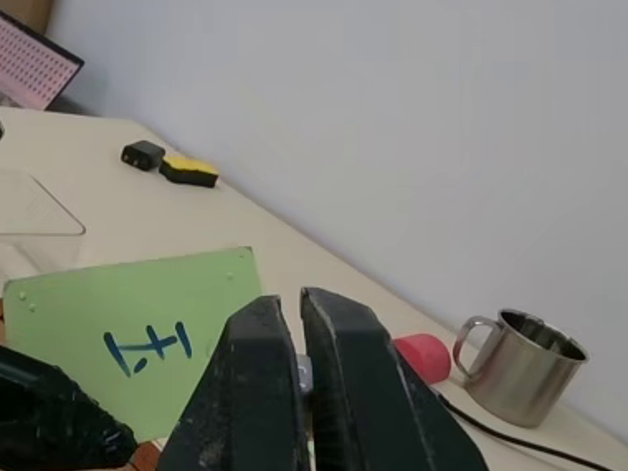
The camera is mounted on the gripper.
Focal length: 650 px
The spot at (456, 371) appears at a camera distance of 22.9 inches.
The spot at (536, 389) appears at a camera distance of 20.9 inches.
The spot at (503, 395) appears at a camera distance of 21.2 inches.
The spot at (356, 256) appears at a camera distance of 29.0 inches.
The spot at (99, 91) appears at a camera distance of 37.3 inches.
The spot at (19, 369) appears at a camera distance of 5.9 inches.
